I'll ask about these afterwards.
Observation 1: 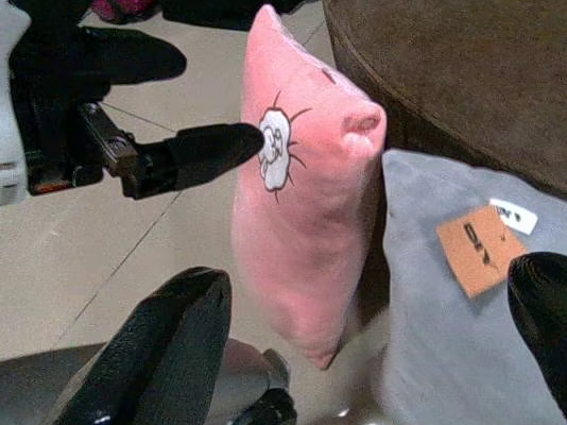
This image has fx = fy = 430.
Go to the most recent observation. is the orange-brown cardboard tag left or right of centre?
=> Right.
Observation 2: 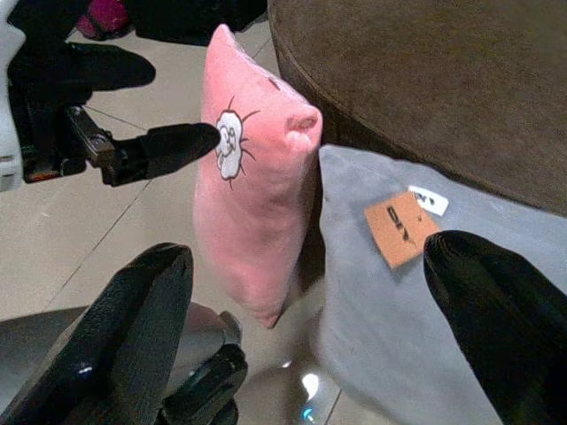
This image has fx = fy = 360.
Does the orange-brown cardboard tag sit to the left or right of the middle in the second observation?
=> Right.
